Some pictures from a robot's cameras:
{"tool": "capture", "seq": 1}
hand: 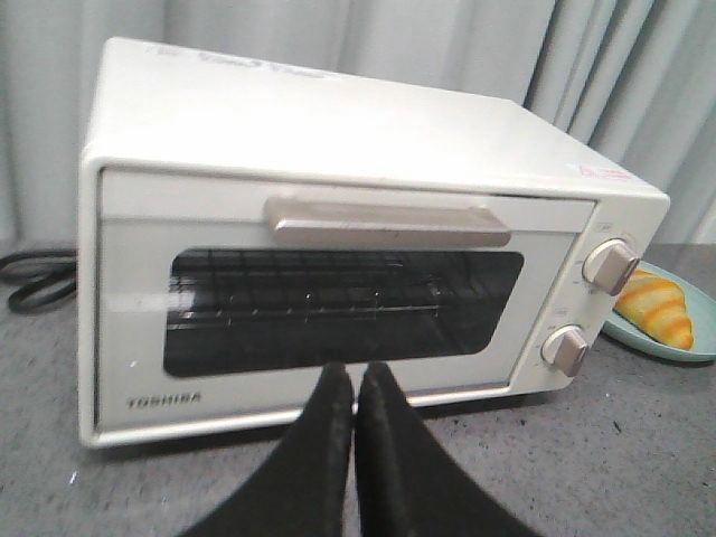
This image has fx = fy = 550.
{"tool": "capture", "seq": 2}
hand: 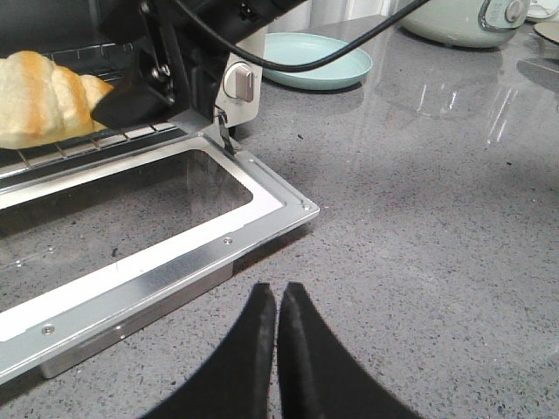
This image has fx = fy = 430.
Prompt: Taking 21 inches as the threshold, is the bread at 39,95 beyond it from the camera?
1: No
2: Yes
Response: 1

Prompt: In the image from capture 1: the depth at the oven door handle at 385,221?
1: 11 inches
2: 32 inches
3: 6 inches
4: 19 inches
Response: 1

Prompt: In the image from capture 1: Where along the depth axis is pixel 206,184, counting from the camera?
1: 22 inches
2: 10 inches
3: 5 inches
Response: 2

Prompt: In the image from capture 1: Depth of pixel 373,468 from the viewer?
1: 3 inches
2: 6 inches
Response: 1

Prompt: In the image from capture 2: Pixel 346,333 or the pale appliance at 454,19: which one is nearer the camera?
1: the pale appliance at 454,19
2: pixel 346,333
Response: 2

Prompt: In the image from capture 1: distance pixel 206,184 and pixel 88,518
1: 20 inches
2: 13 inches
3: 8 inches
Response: 3

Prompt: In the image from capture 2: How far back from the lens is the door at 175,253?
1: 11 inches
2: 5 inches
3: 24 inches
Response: 1

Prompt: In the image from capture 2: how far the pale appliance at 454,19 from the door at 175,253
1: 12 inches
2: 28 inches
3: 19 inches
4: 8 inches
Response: 2

